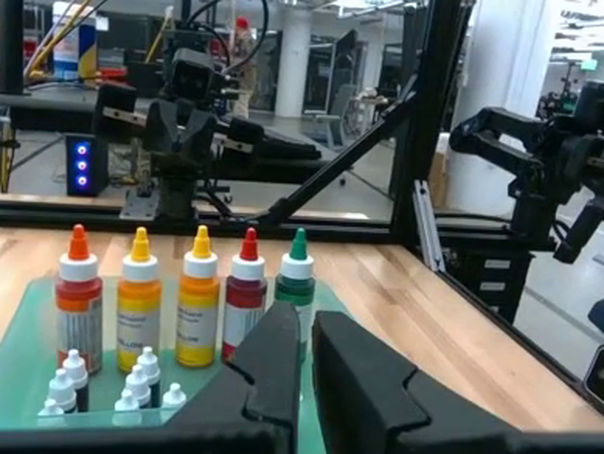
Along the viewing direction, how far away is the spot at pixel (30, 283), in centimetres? 42.7
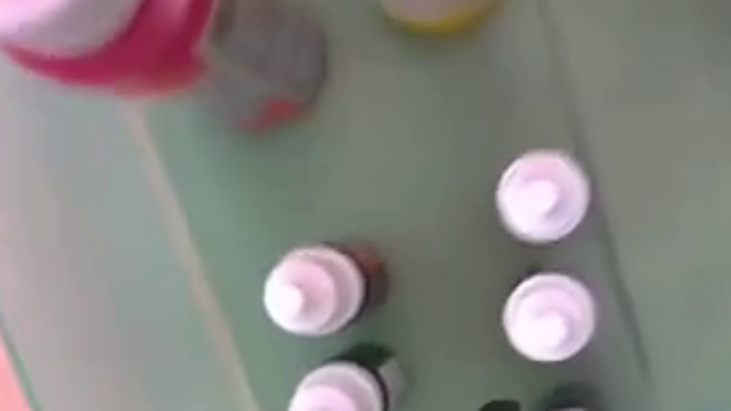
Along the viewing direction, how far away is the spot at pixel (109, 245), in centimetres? 22.0
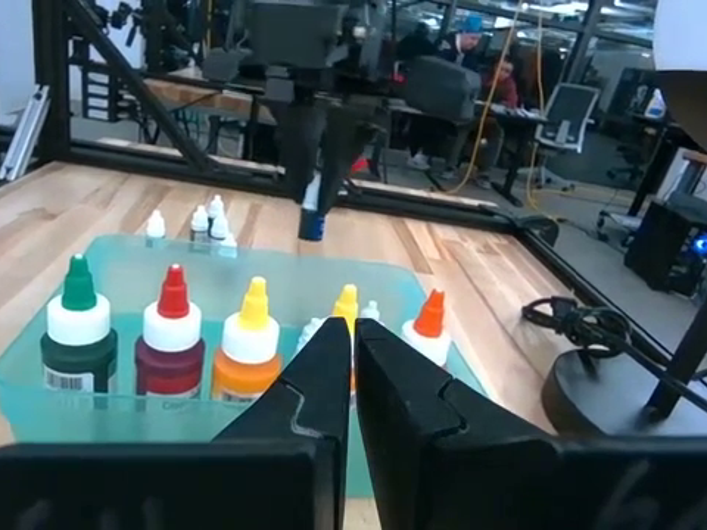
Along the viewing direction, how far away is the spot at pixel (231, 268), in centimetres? 37.4
